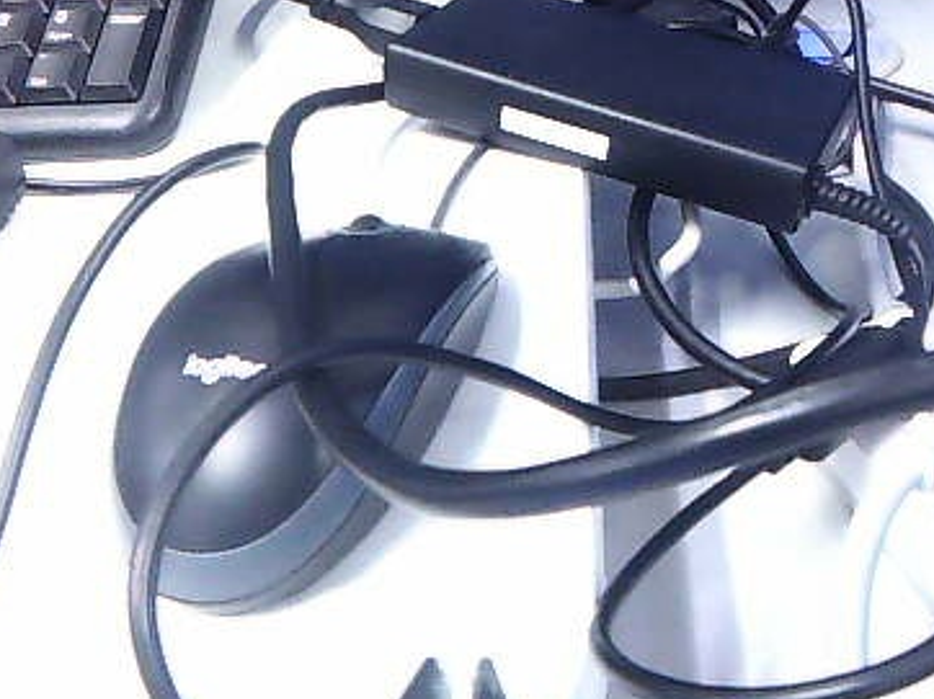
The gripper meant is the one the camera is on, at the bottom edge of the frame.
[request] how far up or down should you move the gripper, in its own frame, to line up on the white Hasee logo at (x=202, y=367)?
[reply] Down 2.1 inches.
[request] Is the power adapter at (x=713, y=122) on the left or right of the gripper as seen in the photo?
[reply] Right.
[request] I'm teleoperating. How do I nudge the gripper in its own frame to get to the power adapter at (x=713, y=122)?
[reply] Right 1.8 inches / down 2.5 inches / forward 8.9 inches.
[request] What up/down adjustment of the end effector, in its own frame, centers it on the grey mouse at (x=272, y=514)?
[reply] Down 2.6 inches.
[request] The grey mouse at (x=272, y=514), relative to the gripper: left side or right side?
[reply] Left.
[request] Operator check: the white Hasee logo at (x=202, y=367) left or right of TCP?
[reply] Left.
